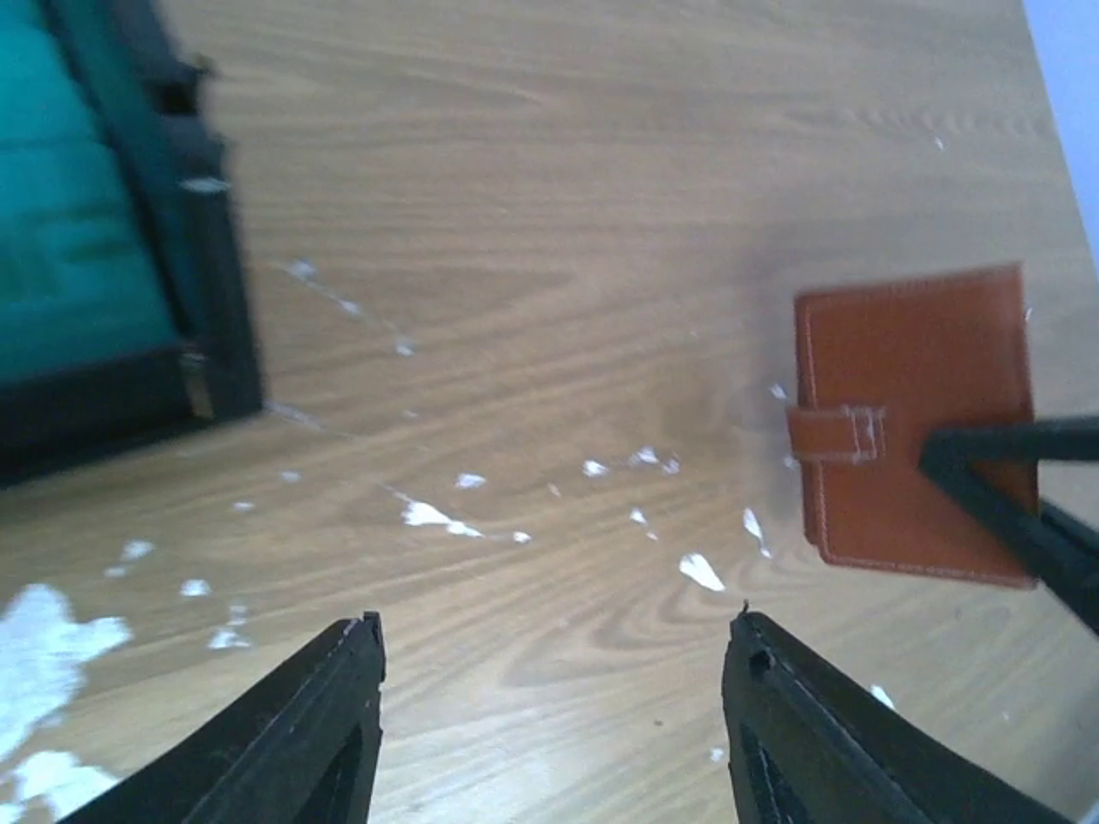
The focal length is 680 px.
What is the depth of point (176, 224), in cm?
14.0
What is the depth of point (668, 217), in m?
0.286
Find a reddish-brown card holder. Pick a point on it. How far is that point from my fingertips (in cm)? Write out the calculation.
Where the fingertips would meet: at (552, 660), depth ≈ 9.5 cm
Reddish-brown card holder: at (905, 359), depth ≈ 23.1 cm
Ahead = object depth - fingertip depth = 23.1 - 9.5 = 13.6 cm
Right of the fingertips ≈ 12.3 cm
Down from the fingertips ≈ -5.5 cm
Straight-line distance = √(ahead² + right² + down²) = √(13.6² + 12.3² + (-5.5)²) = 19.1 cm
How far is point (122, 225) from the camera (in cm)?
16.9
